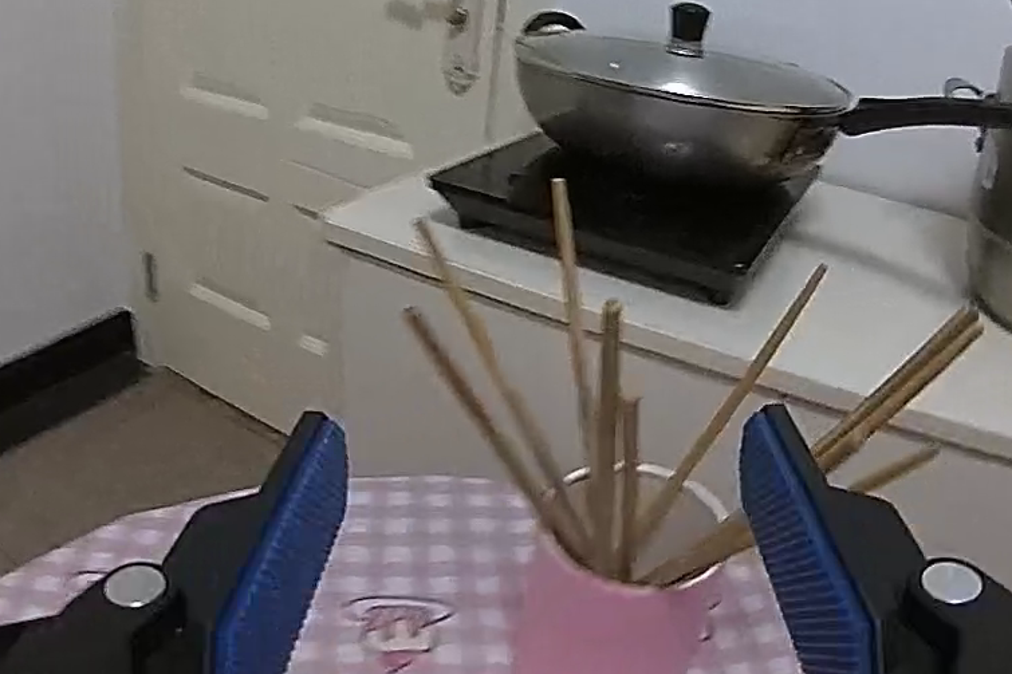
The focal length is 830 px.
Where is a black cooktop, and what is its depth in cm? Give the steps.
Location: (697, 243)
Endpoints: (437, 190), (772, 242)
Span in the image = sqrt((772 - 437)^2 + (242 - 190)^2) = 339 px
Physical span ≈ 27.5 cm
Depth = focal length * physical span / span in the image = 830 * 27.5 / 339 = 67.3 cm
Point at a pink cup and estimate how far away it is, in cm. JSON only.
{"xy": [601, 654], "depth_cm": 30.1}
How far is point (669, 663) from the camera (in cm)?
31.0
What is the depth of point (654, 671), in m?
0.309
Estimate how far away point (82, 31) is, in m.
1.457
